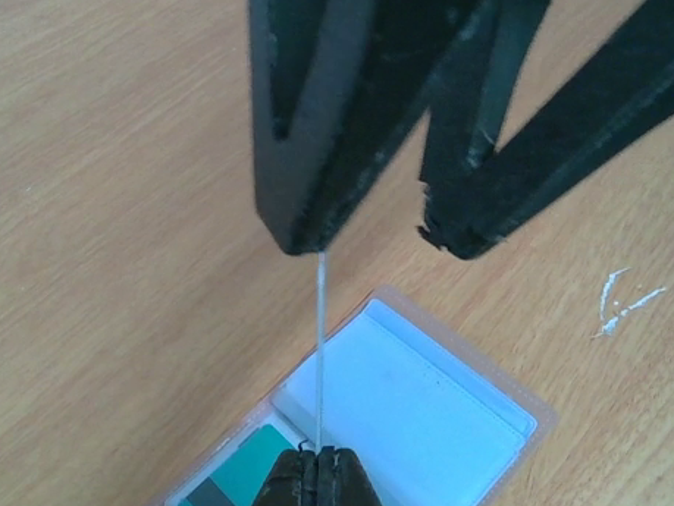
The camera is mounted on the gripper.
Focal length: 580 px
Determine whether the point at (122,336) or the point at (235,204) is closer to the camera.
The point at (122,336).
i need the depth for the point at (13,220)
349 mm.
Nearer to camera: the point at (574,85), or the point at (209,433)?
The point at (574,85).
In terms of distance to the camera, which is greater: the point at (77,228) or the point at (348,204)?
The point at (77,228).
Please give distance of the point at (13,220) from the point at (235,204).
140 mm.
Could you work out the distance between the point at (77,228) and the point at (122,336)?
89 mm.
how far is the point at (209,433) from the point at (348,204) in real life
216 mm.
